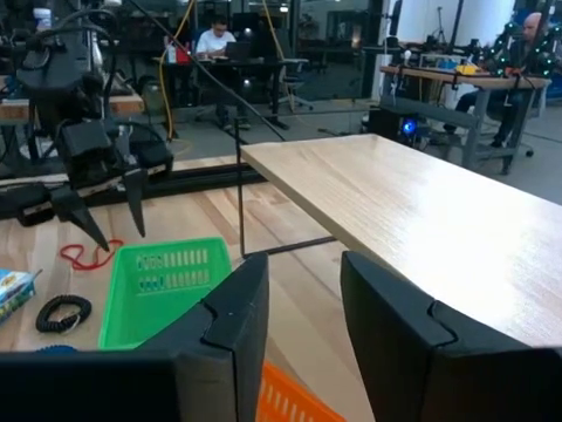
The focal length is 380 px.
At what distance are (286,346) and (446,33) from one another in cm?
416.9

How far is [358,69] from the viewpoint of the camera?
429.5cm

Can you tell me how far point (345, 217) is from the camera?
0.945ft

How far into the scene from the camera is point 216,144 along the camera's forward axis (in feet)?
11.087

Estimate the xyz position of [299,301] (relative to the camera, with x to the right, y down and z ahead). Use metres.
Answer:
(0.020, 0.100, 0.422)

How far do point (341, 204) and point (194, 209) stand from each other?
14.60 inches

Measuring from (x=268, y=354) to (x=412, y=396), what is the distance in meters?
0.305

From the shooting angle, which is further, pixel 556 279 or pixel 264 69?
pixel 264 69

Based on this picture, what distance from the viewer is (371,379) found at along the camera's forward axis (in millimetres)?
85

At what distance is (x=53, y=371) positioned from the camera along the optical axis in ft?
0.115

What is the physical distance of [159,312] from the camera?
394 mm

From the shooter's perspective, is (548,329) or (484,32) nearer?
(548,329)

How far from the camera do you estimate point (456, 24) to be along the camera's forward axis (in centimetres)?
359.9

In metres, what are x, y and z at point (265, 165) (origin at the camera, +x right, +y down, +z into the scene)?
(-0.016, -0.045, 0.387)

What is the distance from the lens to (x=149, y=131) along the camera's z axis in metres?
0.485

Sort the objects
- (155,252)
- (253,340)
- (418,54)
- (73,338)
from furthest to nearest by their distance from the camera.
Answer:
(418,54)
(155,252)
(73,338)
(253,340)

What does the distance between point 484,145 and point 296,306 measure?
3.434m
